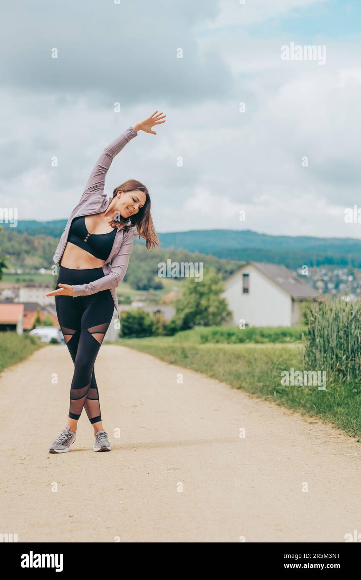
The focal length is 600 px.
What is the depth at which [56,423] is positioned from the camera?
6895 mm

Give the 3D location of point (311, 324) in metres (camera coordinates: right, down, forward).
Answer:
(2.08, 0.55, 9.54)

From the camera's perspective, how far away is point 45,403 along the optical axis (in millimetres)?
8602

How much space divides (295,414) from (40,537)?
4.88 metres

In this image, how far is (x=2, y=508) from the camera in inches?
147

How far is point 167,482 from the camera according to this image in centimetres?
434

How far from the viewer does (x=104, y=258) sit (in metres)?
5.32

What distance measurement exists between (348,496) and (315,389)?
4.59 metres

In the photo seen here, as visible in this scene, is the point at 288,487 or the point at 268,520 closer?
the point at 268,520

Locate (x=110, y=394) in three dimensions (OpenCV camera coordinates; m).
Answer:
(-1.13, 1.69, 9.71)

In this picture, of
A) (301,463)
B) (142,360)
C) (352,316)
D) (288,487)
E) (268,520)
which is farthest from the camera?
(142,360)

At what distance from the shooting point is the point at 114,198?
540 cm

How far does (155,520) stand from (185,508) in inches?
10.9

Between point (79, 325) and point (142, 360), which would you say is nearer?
point (79, 325)

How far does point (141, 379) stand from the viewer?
12.1 meters

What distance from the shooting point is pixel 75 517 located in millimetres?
3566

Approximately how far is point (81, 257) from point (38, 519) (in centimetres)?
241

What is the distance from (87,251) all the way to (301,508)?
2787 millimetres

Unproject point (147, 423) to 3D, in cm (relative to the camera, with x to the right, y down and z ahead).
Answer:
(-38, 154, 697)

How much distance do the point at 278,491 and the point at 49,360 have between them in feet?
54.4

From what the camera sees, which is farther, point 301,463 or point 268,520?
point 301,463

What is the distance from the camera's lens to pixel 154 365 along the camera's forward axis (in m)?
15.7

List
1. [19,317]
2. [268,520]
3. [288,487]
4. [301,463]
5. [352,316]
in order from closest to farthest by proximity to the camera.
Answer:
[268,520], [288,487], [301,463], [352,316], [19,317]
